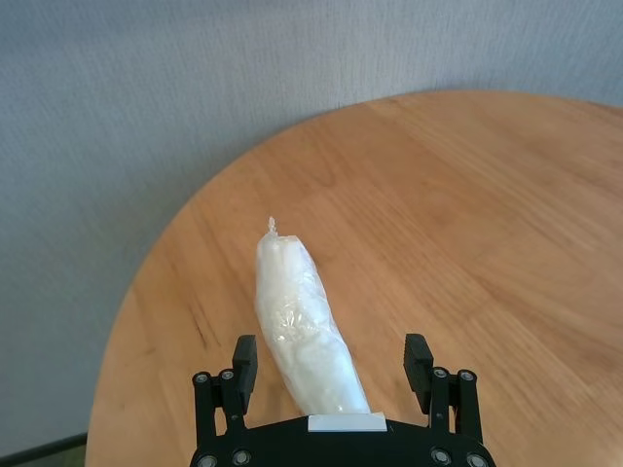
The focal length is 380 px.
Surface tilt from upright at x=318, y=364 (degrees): 81
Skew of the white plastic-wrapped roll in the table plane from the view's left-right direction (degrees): 72
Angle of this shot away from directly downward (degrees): 42
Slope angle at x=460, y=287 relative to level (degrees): 0
